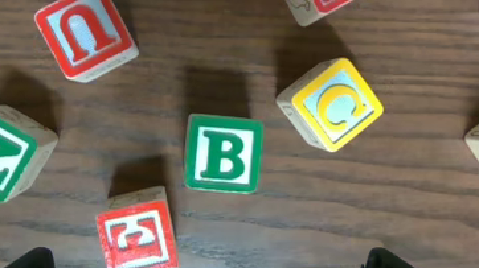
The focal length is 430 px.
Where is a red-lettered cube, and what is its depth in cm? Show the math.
Position in the image: (136, 238)
Edge pixels: (101, 242), (172, 227)
Size in the image = √((172 − 101)² + (242 − 227)²) = 73 px
Real size ≈ 2.9 cm
Distance from the camera = focal length × real size / size in the image = 430 × 2.9 / 73 = 17.1 cm
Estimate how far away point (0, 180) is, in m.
0.17
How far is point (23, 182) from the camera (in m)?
0.18
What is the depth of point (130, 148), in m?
0.20
